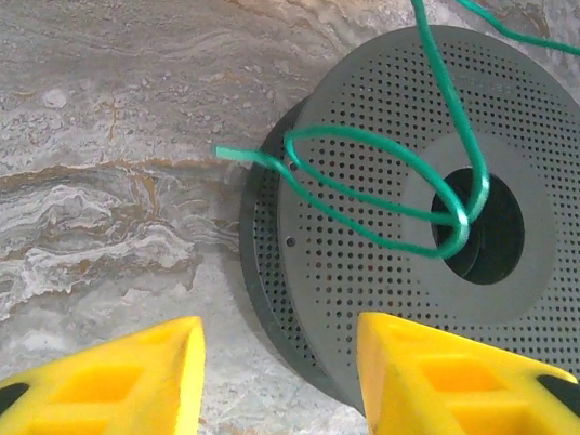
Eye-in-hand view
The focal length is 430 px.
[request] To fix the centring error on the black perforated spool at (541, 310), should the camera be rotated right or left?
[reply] right
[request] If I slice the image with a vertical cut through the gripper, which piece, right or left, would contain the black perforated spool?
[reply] right
